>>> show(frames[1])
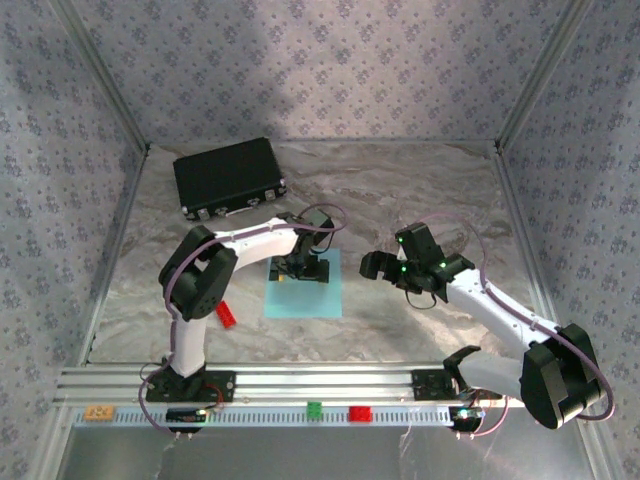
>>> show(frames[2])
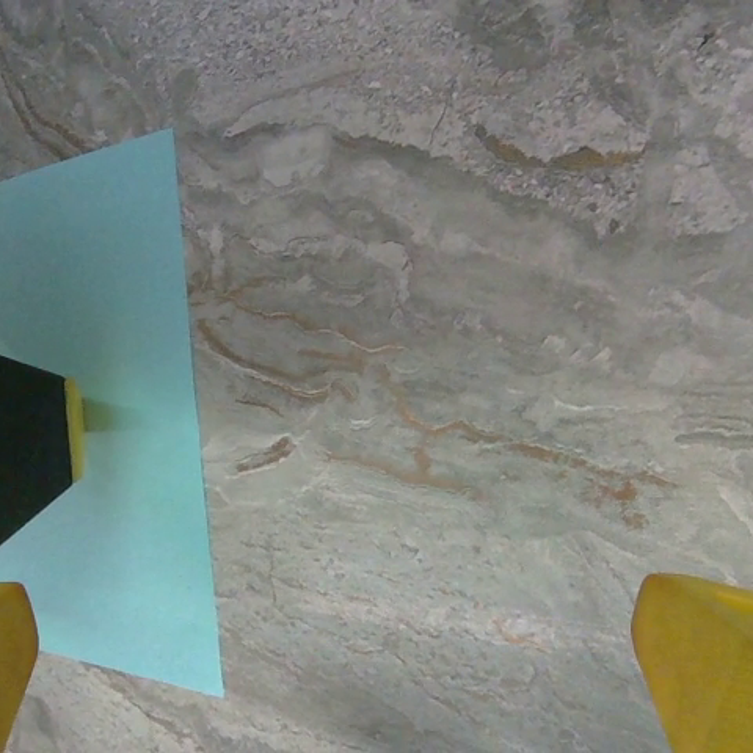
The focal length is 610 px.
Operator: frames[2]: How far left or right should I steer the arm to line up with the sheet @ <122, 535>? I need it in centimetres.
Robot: left by 7.8
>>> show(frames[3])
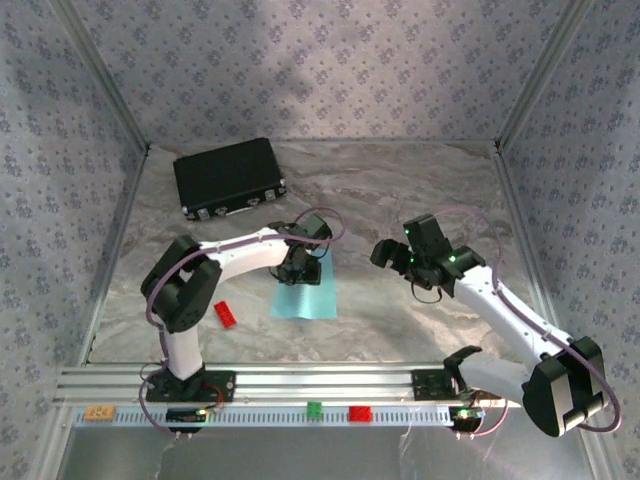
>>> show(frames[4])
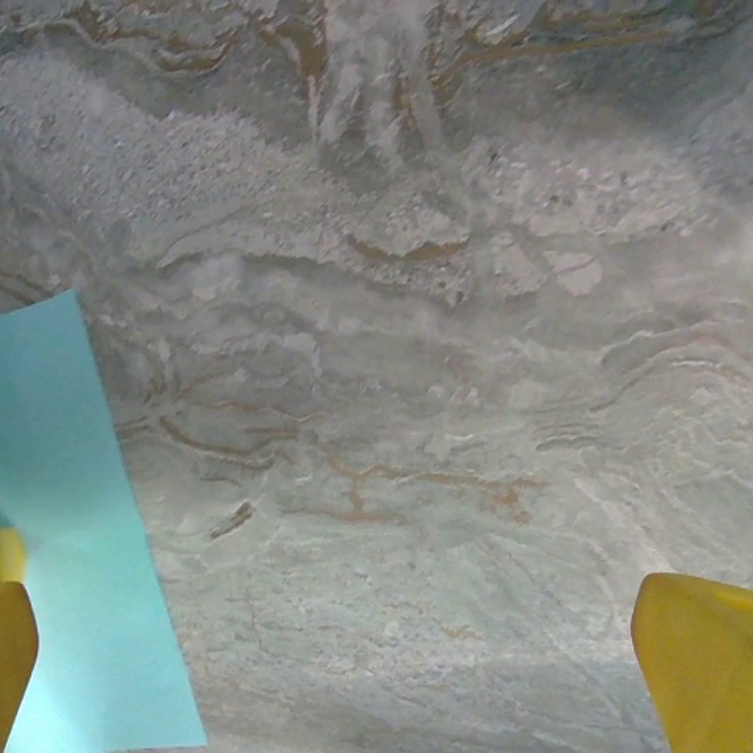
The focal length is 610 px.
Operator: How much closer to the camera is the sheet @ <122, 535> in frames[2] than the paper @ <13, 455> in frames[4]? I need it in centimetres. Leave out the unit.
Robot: 5.2
